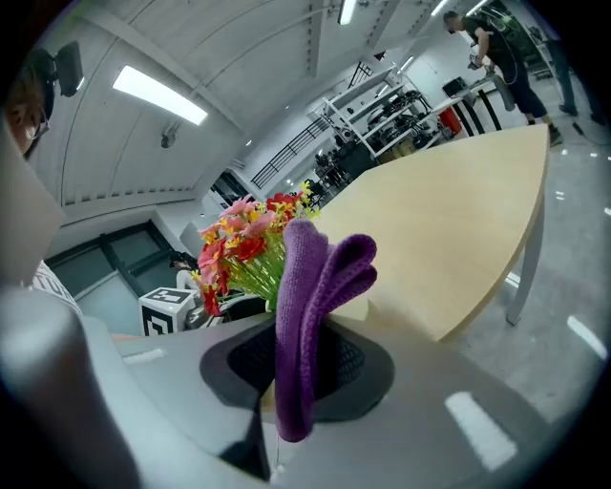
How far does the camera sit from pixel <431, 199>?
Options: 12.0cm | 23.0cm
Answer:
23.0cm
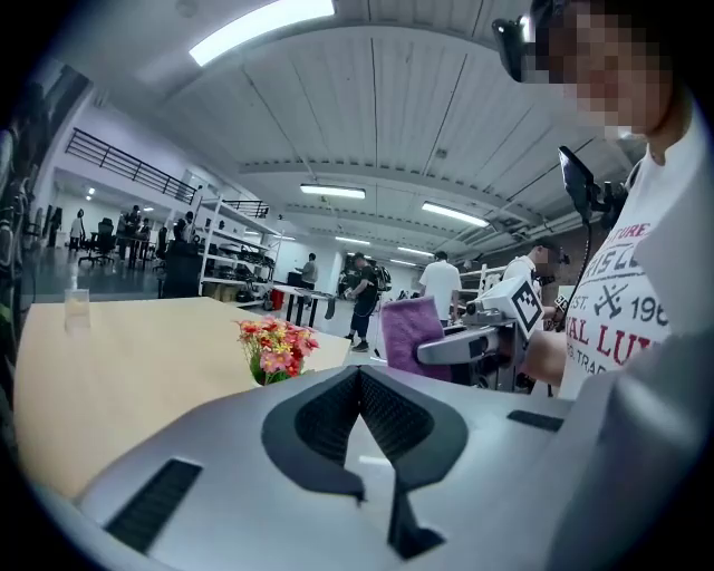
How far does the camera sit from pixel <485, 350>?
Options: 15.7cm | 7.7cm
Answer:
15.7cm
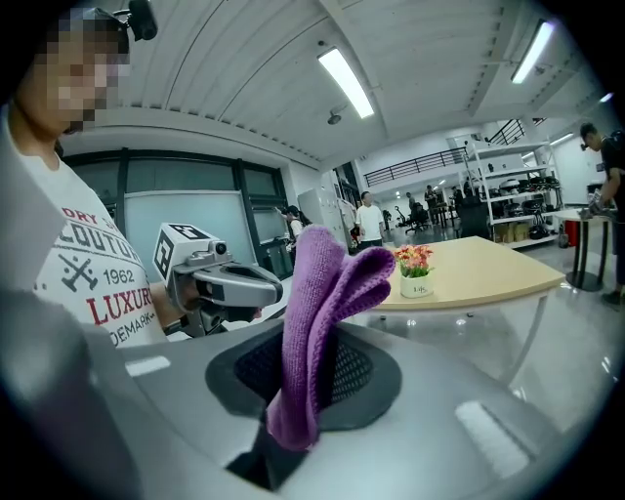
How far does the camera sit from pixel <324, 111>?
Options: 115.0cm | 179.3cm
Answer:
179.3cm
